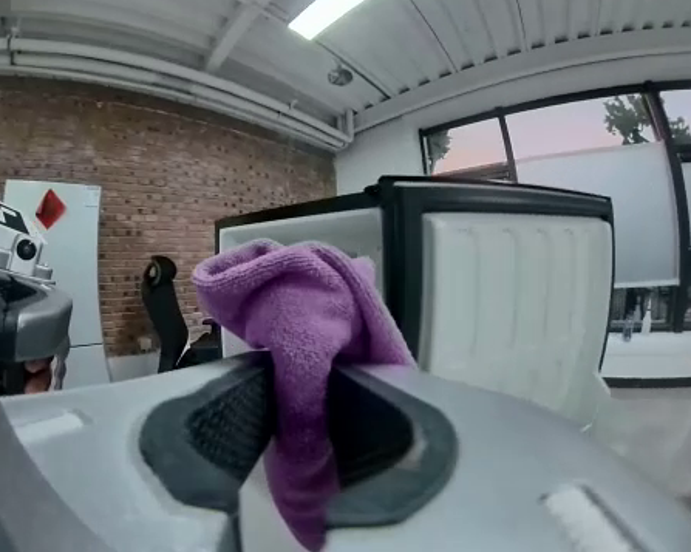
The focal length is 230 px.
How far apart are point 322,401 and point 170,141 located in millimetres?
2106

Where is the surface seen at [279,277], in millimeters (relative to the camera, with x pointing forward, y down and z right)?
(94, 1, -27)

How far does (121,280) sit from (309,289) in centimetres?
188.8

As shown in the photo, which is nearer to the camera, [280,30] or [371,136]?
[280,30]

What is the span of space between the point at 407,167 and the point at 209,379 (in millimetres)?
2637

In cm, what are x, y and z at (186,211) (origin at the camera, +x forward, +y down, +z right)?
(150.9, -49.1, -124.5)

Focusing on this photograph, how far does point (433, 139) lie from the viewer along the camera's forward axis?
230.8cm

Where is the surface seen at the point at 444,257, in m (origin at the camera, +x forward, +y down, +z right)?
(0.215, -0.016, 0.092)

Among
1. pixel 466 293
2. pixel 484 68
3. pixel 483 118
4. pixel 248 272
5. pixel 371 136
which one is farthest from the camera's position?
pixel 371 136

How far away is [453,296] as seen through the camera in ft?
0.73

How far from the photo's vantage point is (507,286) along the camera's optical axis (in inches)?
9.47

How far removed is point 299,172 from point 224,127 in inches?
37.24

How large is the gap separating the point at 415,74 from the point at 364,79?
1.616 ft

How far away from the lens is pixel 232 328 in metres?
0.10

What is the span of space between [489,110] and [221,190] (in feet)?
8.97

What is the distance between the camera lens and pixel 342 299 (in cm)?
10.0

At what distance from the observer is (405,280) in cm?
20.7

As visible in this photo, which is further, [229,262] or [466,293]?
[466,293]

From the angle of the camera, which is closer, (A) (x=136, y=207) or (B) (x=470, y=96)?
(A) (x=136, y=207)

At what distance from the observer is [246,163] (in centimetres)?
186.8

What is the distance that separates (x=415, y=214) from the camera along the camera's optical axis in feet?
0.66

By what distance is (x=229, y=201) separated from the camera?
1794 millimetres

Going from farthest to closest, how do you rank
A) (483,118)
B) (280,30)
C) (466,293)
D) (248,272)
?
1. (483,118)
2. (280,30)
3. (466,293)
4. (248,272)
